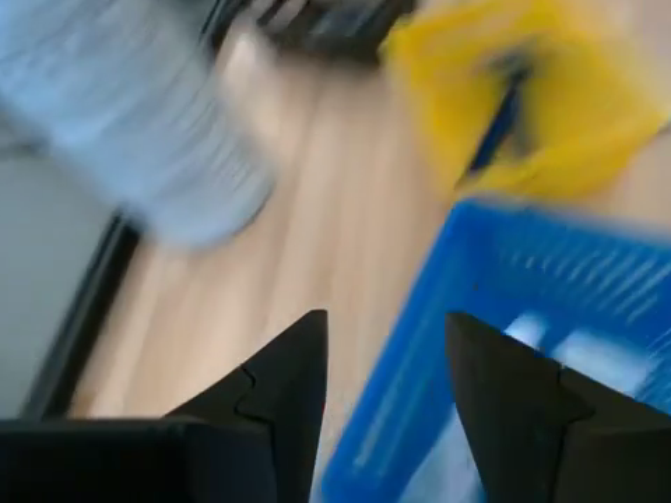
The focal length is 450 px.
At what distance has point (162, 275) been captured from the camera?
339 millimetres

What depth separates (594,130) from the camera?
0.27 metres

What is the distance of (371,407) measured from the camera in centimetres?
18.5

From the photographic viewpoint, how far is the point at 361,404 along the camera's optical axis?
7.26 inches

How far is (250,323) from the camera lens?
293 mm

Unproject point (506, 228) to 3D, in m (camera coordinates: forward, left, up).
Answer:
(0.215, -0.082, 0.011)

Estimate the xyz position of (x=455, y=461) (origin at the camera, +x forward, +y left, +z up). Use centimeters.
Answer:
(19.3, -5.2, -9.1)

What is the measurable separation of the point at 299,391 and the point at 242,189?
260mm

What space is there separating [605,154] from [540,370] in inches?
8.02

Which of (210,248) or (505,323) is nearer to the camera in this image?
(505,323)

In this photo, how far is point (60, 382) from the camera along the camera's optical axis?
0.986 ft

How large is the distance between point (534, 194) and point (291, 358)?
8.40 inches

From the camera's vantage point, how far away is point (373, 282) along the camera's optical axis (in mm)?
279

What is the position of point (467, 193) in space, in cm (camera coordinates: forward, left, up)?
(23.0, -6.8, 3.0)

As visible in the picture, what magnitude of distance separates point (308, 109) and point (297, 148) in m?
0.04

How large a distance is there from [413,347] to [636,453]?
0.539ft

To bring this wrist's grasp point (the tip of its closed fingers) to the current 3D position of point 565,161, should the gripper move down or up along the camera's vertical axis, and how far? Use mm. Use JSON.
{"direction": "up", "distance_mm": 66}

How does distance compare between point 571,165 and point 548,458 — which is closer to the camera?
point 548,458

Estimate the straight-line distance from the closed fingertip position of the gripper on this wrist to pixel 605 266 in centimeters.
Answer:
14.2

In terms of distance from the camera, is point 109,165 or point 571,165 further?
point 109,165

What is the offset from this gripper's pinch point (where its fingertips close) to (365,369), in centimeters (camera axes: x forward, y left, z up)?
(14.3, -0.4, -4.6)

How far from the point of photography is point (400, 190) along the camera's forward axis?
1.015ft

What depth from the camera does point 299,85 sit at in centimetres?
40.7

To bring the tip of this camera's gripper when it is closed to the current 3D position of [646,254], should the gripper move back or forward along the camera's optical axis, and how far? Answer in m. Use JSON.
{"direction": "forward", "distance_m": 0.074}

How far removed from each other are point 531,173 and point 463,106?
0.391 feet

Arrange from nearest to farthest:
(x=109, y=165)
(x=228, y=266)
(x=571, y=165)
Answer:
(x=571, y=165) → (x=109, y=165) → (x=228, y=266)

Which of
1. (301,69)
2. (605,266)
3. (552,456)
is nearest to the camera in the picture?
(552,456)
